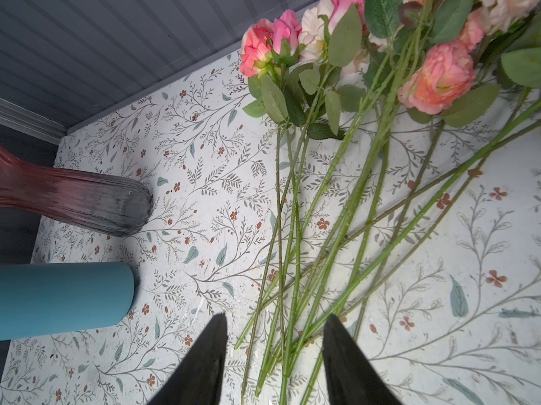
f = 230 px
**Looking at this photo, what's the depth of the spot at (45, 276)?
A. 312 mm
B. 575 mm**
A.

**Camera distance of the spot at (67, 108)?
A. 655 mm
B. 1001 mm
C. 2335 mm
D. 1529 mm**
A.

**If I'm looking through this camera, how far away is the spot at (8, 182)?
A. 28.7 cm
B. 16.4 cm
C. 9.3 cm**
A.

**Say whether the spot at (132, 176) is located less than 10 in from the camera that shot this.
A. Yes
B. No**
B.

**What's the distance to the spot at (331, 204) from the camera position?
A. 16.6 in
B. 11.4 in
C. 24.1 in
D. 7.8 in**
B.

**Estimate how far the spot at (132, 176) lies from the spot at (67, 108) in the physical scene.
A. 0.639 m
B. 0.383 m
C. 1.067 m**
B.

